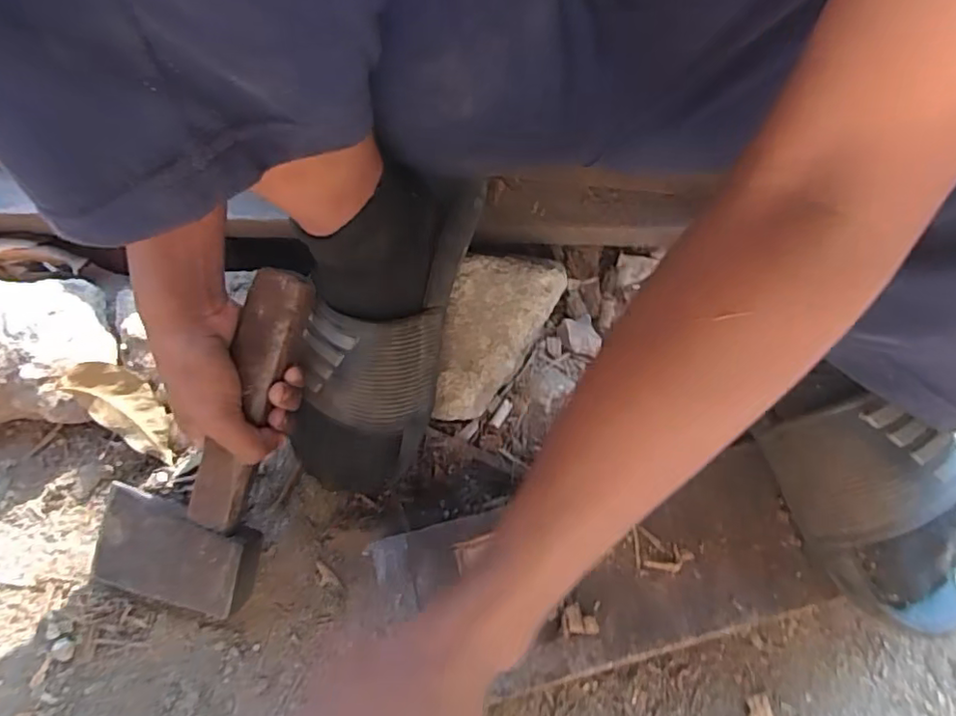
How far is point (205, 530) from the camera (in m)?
0.38
